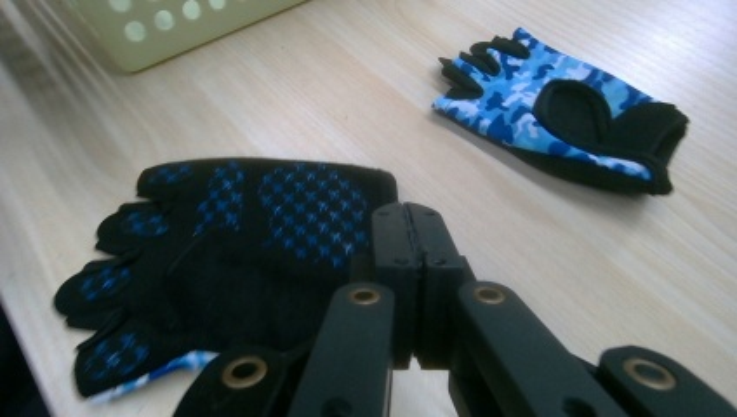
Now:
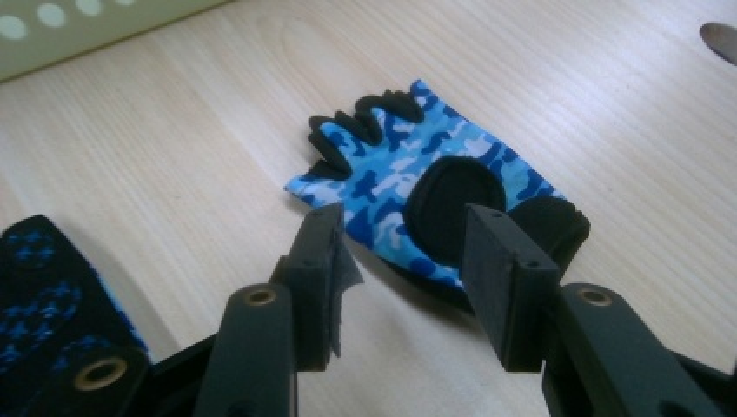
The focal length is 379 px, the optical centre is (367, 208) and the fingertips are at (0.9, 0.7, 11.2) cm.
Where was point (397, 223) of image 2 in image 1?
[532, 120]
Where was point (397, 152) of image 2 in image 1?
[512, 79]
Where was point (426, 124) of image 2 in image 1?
[532, 59]
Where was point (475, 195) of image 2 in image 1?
[581, 109]
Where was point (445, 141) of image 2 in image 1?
[550, 71]
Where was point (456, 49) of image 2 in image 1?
[540, 8]
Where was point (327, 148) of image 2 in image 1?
[459, 76]
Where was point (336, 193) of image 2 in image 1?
[475, 106]
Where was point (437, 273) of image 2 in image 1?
[571, 151]
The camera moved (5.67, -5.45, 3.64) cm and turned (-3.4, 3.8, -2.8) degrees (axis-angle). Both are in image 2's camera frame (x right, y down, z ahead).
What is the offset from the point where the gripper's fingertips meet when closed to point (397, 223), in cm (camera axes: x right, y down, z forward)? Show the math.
In image 1: (532, 120)
Lens distortion: small
Corrected for the turn = (532, 120) rotated by (3.4, -3.8, 2.8) degrees = (510, 106)
Shift in y = 106 - 223 = -117 px
Pixels from centre = 106 - 208 = -102 px
Depth = (focal length · move down - pixels from centre · move ahead) / shift = (379 · (-5.45) - (-102) · 3.64) / (-117) = (-2065.55 - (-371.28)) / (-117) = -1694.27 / (-117) = 14.5 cm
Right of the camera = (x - centre x) · depth / focal length = (397 - 367) · 14.5 / 379 = 1.1 cm
Down from the camera = (y - centre y) · depth / focal length = (223 - 208) · 14.5 / 379 = 0.6 cm
Offset = (right, down, depth) - fingertips = (1.1, 0.6, 14.5) - (0.9, 0.7, 11.2) = (0.2, -0.1, 3.3) cm
Between the fingers? no
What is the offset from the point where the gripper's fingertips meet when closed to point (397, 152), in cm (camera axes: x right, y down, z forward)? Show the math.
In image 1: (512, 79)
Lens distortion: small
Corrected for the turn = (512, 79) rotated by (3.4, -3.8, 2.8) degrees = (493, 63)
Shift in x = 493 - 397 = 96 px
Pixels from centre = 493 - 367 = 126 px
Depth = (focal length · move right - pixels from centre · move ahead) / shift = (379 · 5.67 - 126 · 3.64) / 96 = (2148.93 - 458.64) / 96 = 1690.29 / 96 = 17.6 cm
Right of the camera = (x - centre x) · depth / focal length = (397 - 367) · 17.6 / 379 = 1.4 cm
Down from the camera = (y - centre y) · depth / focal length = (152 - 208) · 17.6 / 379 = -2.6 cm
Offset = (right, down, depth) - fingertips = (1.4, -2.6, 17.6) - (0.9, 0.7, 11.2) = (0.5, -3.3, 6.4) cm
Between the fingers? no
